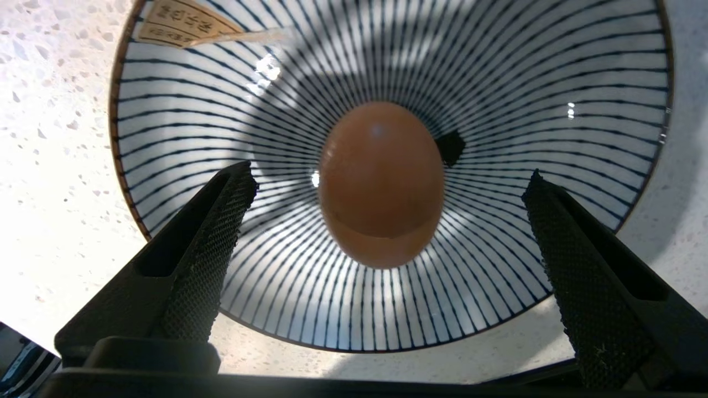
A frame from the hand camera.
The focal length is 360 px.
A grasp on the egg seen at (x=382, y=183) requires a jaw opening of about 4.0 centimeters.
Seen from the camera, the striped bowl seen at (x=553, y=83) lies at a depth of 12.4 centimeters.
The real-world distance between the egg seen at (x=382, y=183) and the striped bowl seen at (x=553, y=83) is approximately 7.3 centimeters.
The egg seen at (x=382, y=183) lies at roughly 10.8 centimeters from the camera.
